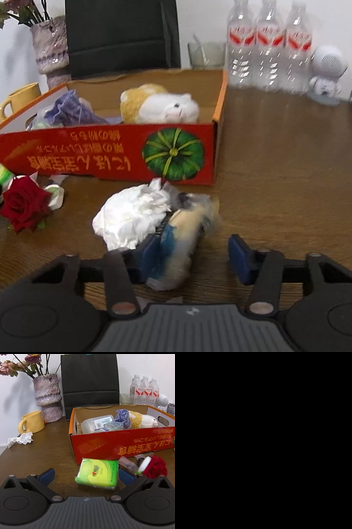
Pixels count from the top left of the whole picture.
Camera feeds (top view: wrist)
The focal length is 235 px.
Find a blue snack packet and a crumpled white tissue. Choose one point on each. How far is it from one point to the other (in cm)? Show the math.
Blue snack packet: pixel (183, 240), depth: about 13.7 cm
Crumpled white tissue: pixel (130, 215), depth: about 16.9 cm
Offset across the image: about 4.2 cm
Depth offset = 16.9 - 13.7 = 3.2 cm
Total distance = sqrt(offset across the image^2 + depth offset^2) = sqrt(4.2^2 + 3.2^2) = 5.3 cm
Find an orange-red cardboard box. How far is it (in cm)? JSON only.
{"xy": [98, 158], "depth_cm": 23.4}
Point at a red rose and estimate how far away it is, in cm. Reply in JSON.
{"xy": [25, 202], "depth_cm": 18.7}
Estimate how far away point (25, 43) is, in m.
0.55
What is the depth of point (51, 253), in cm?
17.8
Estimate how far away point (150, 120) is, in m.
0.31
